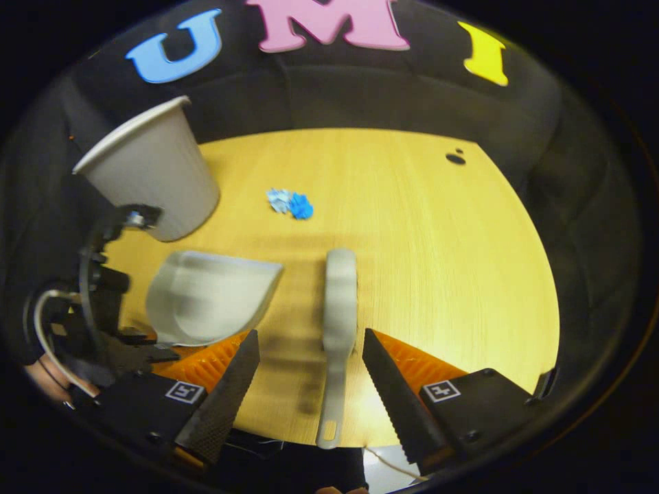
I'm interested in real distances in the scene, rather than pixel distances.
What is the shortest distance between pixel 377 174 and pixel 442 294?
0.295 m

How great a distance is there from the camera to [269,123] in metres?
0.525

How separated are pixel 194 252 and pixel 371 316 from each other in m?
0.297

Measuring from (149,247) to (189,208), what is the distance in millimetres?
153

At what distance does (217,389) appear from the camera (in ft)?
0.222

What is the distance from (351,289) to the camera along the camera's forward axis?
0.241 m

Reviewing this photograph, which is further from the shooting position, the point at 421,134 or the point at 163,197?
the point at 421,134

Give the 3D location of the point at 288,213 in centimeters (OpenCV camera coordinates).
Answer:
(-7.1, -6.8, 37.6)

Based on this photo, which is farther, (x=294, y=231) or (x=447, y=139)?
(x=447, y=139)

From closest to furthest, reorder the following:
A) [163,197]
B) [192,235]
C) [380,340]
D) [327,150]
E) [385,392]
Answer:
[385,392] < [380,340] < [163,197] < [192,235] < [327,150]

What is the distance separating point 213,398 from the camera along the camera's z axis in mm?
59

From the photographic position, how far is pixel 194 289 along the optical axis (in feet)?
0.964

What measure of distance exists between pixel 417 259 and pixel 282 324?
0.737ft

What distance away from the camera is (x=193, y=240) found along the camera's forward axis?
35.1cm

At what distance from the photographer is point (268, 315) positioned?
0.277m

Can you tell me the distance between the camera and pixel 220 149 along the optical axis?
0.544 m

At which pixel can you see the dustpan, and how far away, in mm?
(206,295), 290 mm

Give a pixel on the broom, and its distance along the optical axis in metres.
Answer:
(337, 329), 0.216 metres

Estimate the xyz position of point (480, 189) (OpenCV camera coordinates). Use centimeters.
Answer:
(36.3, -15.6, 41.3)
